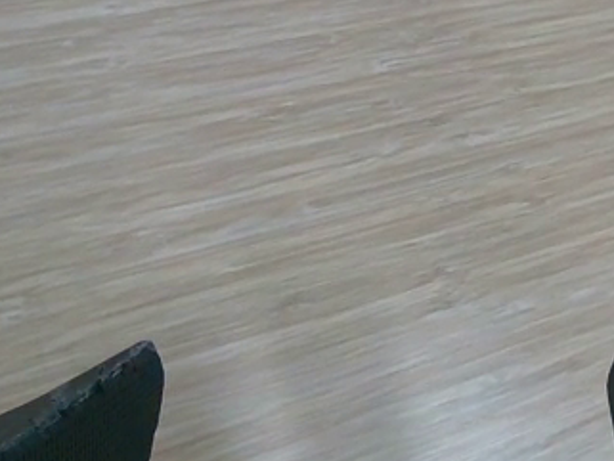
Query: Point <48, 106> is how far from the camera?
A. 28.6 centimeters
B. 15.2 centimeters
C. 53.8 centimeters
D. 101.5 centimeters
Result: A
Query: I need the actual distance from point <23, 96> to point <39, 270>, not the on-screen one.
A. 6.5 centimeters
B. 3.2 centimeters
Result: A
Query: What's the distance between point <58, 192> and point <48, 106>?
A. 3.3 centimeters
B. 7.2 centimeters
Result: A
